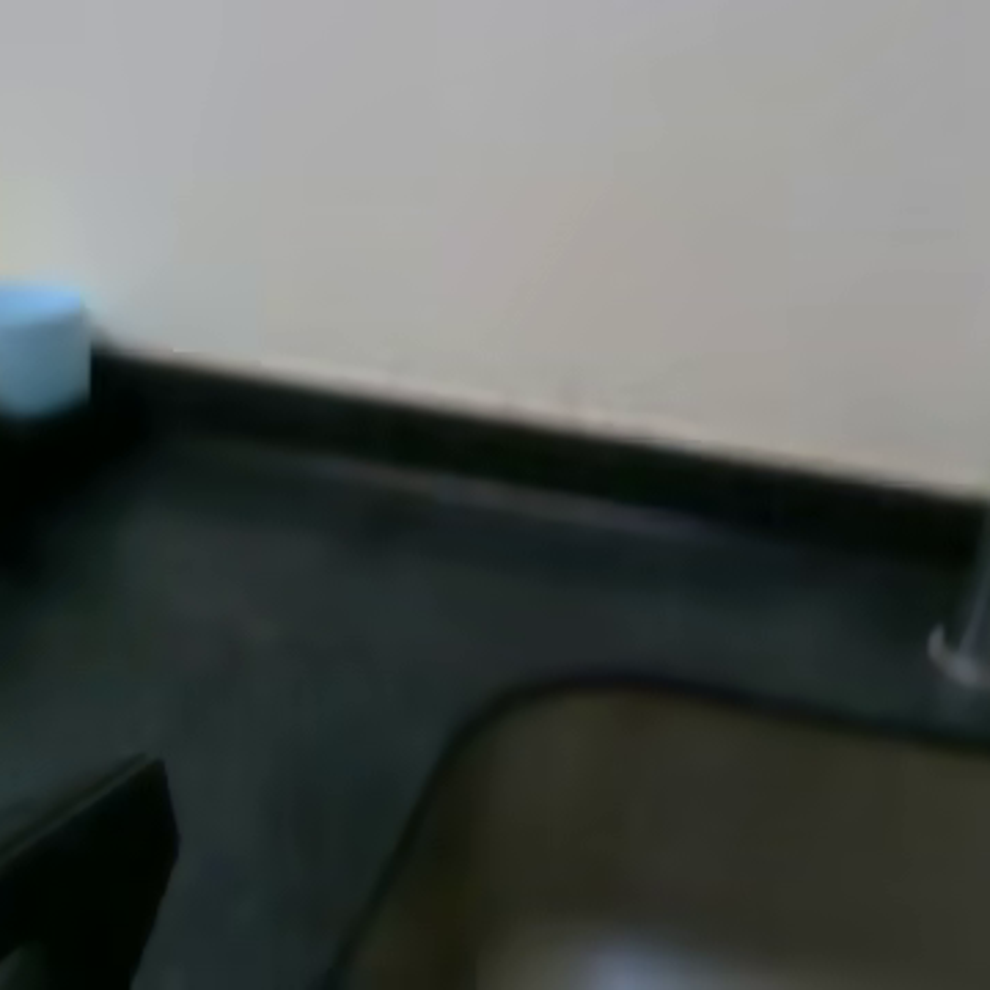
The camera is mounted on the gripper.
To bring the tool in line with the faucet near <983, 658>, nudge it right.
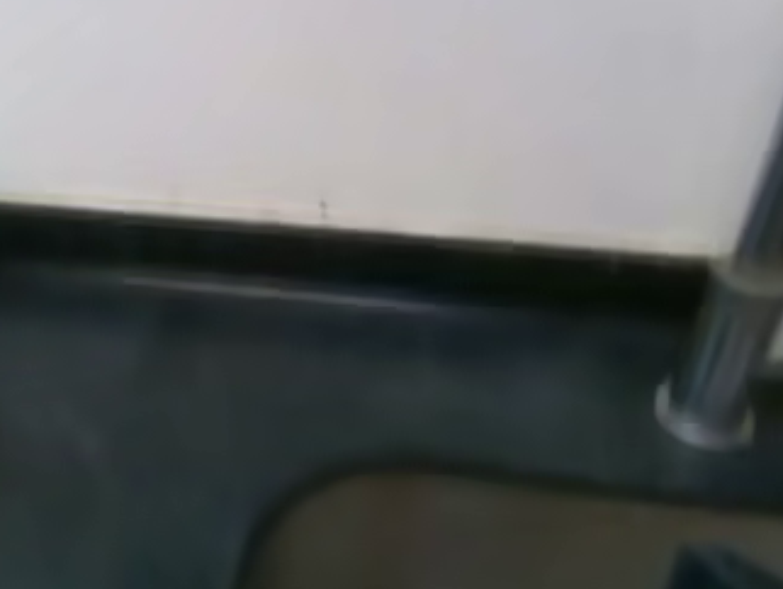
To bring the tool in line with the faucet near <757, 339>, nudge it right.
